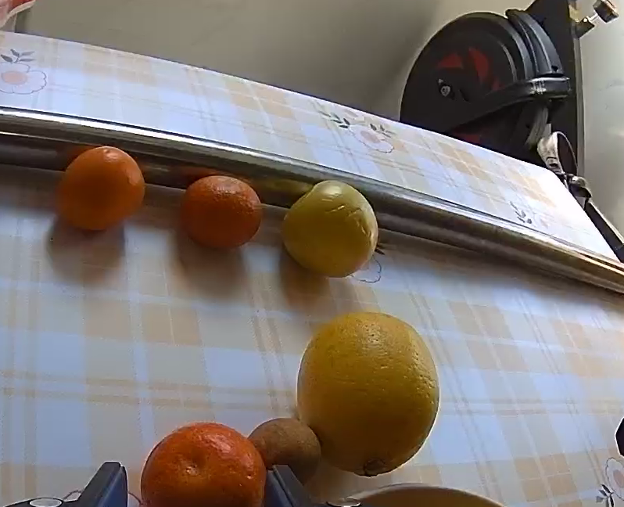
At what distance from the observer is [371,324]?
0.214 meters

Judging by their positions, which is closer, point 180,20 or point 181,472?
point 181,472

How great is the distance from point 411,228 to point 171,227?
0.500 feet

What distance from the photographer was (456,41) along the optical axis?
1355mm

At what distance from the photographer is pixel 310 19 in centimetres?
142.1

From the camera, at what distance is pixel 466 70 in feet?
4.298

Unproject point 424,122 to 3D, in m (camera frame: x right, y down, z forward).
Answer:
(0.282, -0.323, 1.405)

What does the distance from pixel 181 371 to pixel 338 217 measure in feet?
0.345

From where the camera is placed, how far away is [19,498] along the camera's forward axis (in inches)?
6.00

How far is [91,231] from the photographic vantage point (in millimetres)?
246

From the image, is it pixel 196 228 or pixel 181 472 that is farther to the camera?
pixel 196 228

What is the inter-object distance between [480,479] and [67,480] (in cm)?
18.8

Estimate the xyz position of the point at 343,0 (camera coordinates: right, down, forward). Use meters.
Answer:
(0.105, -0.647, 1.407)

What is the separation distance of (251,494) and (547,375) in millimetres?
249

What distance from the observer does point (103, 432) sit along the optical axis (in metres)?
0.184

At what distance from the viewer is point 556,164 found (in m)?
0.869

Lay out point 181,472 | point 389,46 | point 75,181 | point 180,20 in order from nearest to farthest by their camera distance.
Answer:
1. point 181,472
2. point 75,181
3. point 180,20
4. point 389,46

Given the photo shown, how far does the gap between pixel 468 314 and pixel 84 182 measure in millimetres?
231

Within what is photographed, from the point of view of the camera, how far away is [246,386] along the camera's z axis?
0.228m

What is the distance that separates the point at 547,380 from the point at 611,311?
0.176m

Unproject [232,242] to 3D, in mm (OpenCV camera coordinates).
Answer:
(-37, -5, 270)

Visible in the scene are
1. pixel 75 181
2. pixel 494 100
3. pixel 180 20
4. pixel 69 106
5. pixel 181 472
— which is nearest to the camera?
pixel 181 472
